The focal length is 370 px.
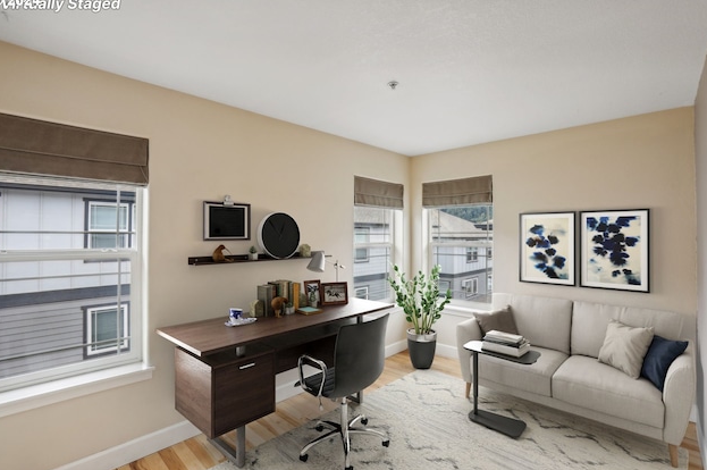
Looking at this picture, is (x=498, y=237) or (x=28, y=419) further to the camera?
(x=498, y=237)

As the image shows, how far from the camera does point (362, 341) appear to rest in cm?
233

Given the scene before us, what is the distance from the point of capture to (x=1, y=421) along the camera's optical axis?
197 centimetres

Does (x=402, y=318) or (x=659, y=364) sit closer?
(x=659, y=364)

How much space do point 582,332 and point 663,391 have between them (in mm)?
815

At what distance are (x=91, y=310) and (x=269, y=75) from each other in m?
1.93

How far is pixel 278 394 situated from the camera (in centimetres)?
323

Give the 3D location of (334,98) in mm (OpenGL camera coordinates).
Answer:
(-148, 1042, -2790)

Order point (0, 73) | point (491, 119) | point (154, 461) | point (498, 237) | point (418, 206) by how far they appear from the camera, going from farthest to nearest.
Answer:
point (418, 206) > point (498, 237) > point (491, 119) > point (154, 461) > point (0, 73)

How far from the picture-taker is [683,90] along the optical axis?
2614 millimetres

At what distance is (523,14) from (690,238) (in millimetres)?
2489

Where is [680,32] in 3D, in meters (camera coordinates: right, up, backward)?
(1.66, 1.03, -1.87)

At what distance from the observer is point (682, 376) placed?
2338mm

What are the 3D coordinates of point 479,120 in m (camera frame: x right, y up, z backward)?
(1.14, 1.03, -3.32)

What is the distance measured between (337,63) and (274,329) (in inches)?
68.3

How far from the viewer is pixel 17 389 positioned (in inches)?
82.9

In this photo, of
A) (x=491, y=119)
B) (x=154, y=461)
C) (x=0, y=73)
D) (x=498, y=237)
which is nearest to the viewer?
(x=0, y=73)

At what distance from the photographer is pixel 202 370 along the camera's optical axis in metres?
2.19

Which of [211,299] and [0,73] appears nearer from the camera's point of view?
[0,73]

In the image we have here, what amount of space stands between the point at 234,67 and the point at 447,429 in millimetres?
2972

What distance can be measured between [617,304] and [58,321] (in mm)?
4303

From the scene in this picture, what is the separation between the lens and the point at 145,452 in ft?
8.07

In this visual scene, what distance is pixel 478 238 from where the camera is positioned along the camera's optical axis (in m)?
4.32
